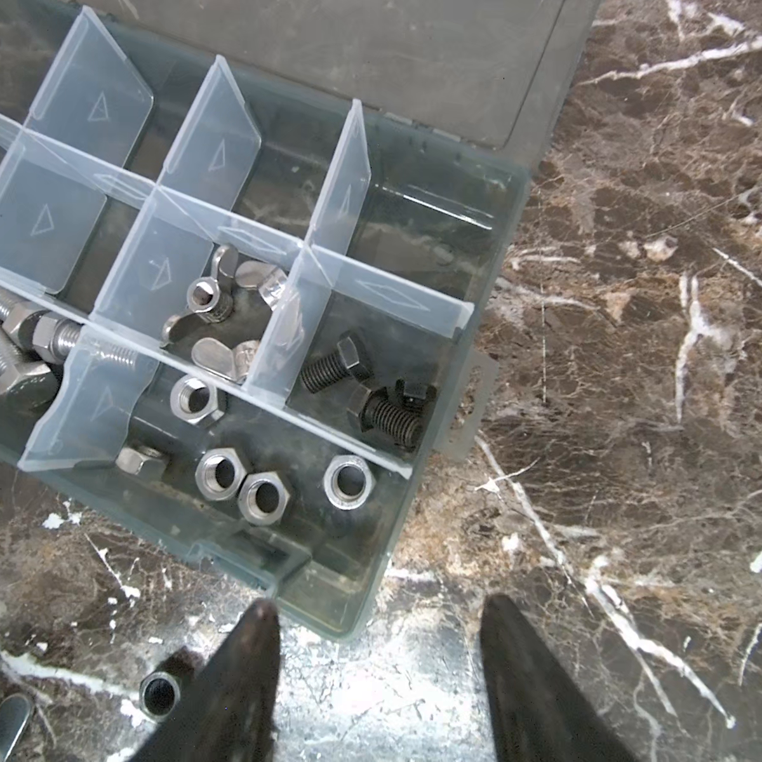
The left-right offset of the wing nut @ (11, 719) with respect to the end effector is 18.3 cm left.
Relative to the end effector, the black nut @ (159, 692) falls on the left.
The axial distance from the jaws to the wing nut @ (11, 719) is 5.8 cm.
Seen from the hand camera, aiming at the black nut @ (159, 692) calls for a shift down.
The axial distance from the jaws to the black nut @ (159, 692) is 5.8 cm.
